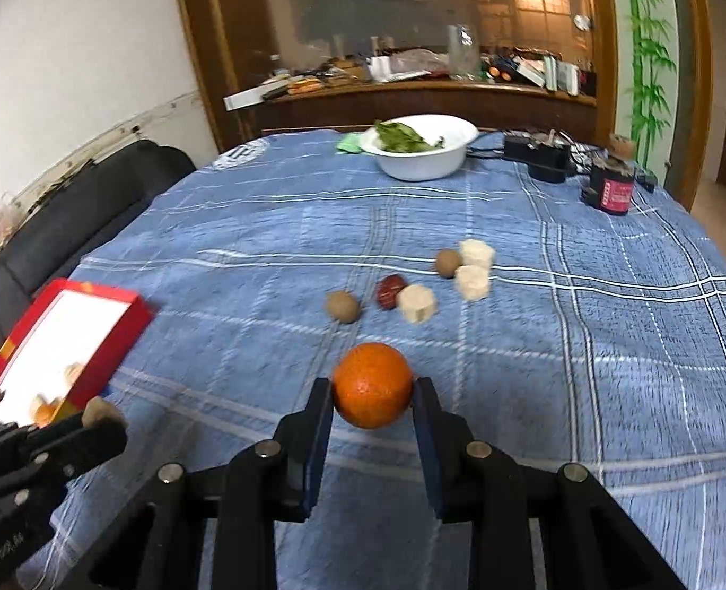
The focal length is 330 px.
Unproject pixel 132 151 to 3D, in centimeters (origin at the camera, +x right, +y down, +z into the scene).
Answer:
(-93.4, -58.9, 98.6)

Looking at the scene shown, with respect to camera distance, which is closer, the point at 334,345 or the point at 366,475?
the point at 366,475

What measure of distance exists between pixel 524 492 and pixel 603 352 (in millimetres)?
156

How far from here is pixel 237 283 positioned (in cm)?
27.8

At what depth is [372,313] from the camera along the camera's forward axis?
226mm

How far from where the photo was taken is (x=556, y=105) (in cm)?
52.9

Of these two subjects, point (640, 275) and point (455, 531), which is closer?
point (455, 531)

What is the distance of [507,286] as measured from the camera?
22.6 centimetres

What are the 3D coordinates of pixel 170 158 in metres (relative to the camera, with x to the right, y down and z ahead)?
(-0.806, -0.576, 1.113)

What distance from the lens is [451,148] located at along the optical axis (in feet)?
1.079

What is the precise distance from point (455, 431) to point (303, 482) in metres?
0.046

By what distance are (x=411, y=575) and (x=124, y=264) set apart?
473 mm

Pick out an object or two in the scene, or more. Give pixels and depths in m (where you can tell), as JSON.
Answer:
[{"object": "round table", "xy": [639, 381], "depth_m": 0.142}, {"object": "chunk", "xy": [99, 411], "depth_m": 0.110}, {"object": "dark jar", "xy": [613, 188], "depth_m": 0.264}, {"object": "black sofa", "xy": [55, 222]}, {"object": "red date", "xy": [390, 292], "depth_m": 0.224}]

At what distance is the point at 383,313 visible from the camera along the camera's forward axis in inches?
8.85

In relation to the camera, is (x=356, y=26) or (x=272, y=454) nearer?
(x=272, y=454)

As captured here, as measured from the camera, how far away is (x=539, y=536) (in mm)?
100

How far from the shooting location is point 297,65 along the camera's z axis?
1017mm

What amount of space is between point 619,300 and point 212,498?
27.1cm
